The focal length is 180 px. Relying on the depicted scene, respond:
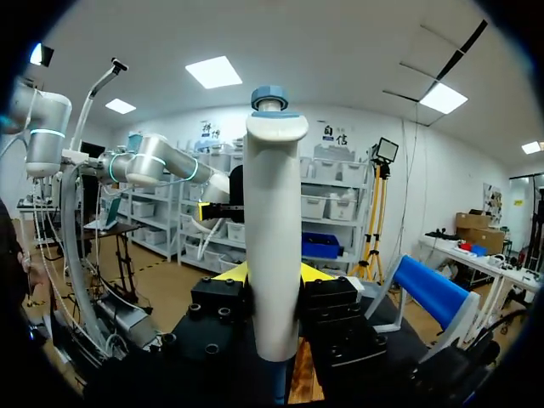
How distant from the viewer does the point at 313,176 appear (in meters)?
2.01

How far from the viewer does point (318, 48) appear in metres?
1.27

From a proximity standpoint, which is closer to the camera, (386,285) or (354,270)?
(386,285)

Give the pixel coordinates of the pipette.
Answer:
(274, 238)

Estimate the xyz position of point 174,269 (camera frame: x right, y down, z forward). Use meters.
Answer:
(-1.406, 0.978, 2.072)

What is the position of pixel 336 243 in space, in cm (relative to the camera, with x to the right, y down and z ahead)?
(71.2, 52.8, 198.9)

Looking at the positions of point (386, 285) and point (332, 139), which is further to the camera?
point (332, 139)

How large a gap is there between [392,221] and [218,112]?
10.814 feet

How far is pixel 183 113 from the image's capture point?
288.2 cm

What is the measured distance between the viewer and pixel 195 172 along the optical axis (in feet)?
2.33

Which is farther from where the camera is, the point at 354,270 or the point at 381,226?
the point at 381,226

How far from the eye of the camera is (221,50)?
1.37 meters

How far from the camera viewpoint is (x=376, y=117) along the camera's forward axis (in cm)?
226.8

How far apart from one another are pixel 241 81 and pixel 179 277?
8.807ft

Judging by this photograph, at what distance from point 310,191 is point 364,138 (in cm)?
117.0

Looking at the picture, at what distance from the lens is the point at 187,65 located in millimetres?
1543

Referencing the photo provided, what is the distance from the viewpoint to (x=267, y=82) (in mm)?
2039

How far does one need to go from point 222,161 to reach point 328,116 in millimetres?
1666
